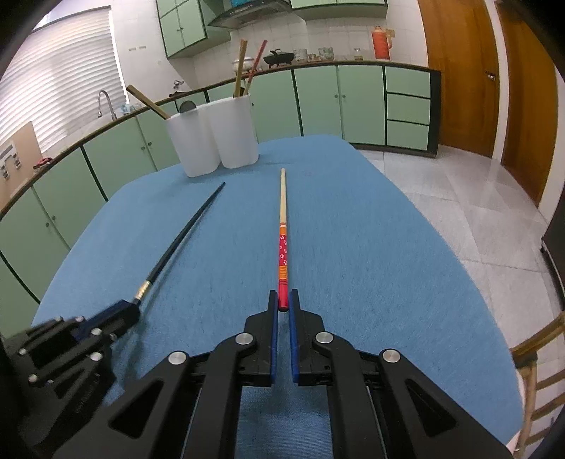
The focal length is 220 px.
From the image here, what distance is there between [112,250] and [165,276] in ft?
0.474

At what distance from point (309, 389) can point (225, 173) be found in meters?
0.337

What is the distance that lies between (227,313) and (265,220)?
0.110 m

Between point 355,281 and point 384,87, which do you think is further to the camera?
point 384,87

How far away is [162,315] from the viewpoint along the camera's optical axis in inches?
6.03

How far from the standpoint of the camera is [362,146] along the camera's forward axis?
1.657 metres

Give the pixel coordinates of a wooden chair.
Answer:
[545,383]

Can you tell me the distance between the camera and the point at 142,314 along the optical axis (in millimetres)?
156

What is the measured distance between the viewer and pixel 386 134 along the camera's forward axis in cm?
149.3

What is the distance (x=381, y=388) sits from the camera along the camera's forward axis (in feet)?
0.170

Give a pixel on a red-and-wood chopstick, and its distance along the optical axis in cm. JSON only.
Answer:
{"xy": [282, 226], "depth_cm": 19.6}

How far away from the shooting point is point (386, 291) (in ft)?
0.464

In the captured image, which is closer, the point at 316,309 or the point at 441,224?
the point at 316,309

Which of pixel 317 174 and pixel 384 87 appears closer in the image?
pixel 317 174

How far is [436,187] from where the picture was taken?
3.654 ft

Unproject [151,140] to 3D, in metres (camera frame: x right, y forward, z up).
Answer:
(-1.033, 1.347, 0.785)

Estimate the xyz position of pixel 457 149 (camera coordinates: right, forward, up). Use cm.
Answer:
(187.7, 160.8, 98.1)

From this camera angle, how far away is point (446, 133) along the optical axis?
1597 millimetres

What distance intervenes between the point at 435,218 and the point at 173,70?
2972mm
